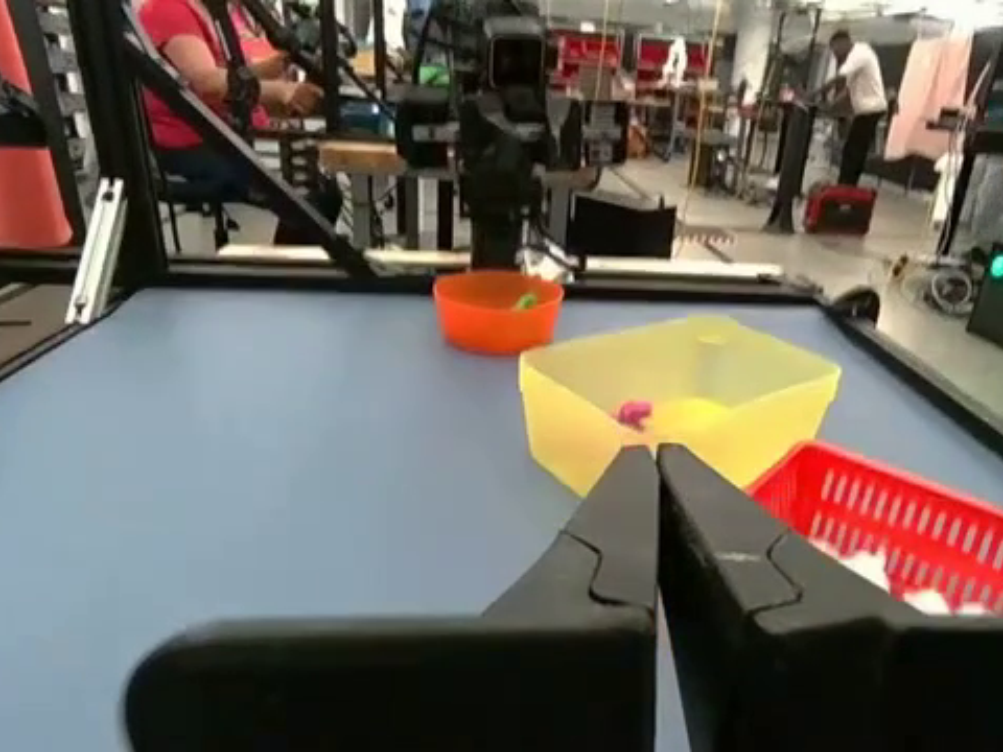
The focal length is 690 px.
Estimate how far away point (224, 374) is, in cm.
51.1
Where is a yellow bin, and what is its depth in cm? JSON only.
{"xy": [682, 354], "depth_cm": 51.7}
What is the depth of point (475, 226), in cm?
70.7
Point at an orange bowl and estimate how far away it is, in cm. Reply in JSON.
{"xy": [487, 326], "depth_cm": 58.0}
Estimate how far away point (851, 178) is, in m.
4.915
